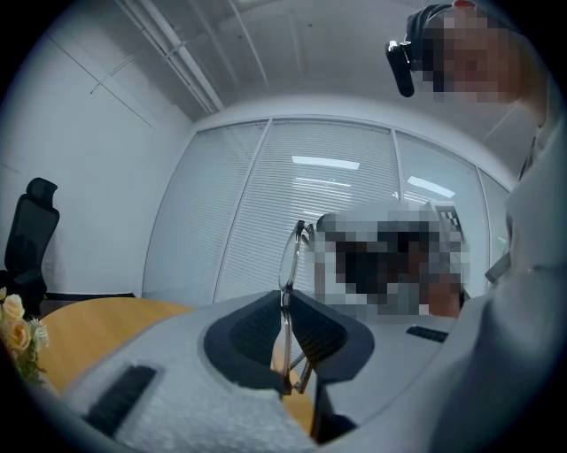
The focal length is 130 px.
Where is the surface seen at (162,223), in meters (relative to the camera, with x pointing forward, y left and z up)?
(1.129, 1.288, 0.011)

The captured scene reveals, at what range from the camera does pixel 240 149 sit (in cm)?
109.4

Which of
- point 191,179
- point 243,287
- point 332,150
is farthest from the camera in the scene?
point 191,179

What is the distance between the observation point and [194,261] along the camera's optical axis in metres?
0.925

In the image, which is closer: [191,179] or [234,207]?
[234,207]

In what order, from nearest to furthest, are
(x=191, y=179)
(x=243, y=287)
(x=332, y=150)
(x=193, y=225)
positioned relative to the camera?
1. (x=243, y=287)
2. (x=332, y=150)
3. (x=193, y=225)
4. (x=191, y=179)

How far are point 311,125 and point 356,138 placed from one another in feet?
1.335

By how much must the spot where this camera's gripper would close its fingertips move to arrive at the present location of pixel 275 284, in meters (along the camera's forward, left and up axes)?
(0.662, 0.064, -0.314)

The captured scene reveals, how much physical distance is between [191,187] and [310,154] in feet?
3.702

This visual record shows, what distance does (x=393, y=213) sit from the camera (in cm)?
69.5

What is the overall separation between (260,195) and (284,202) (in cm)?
18.5

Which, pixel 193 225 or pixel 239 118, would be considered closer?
pixel 193 225

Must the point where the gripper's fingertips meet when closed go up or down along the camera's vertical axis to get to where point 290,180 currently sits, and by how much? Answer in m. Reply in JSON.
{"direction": "up", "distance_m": 0.361}

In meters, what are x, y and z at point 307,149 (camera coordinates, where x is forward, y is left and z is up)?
(0.951, -0.184, 0.588)

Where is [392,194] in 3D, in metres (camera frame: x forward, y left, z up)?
(0.741, -0.720, 0.203)

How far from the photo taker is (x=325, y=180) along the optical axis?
0.861 metres

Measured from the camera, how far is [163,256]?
3.368 ft

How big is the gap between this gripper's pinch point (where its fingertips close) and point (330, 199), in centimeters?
79.9

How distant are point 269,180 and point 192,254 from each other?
0.846 metres

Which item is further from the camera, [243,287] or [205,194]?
[205,194]

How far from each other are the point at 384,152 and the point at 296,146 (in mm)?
703

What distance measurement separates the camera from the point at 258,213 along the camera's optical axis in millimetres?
904

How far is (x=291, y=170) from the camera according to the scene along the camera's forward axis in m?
0.931

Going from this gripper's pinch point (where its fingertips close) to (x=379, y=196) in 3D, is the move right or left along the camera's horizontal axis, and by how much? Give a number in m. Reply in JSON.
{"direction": "right", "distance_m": 0.616}

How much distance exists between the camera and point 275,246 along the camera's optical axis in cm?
82.6

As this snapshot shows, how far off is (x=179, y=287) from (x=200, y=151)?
1403mm

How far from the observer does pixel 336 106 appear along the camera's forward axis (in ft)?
3.228
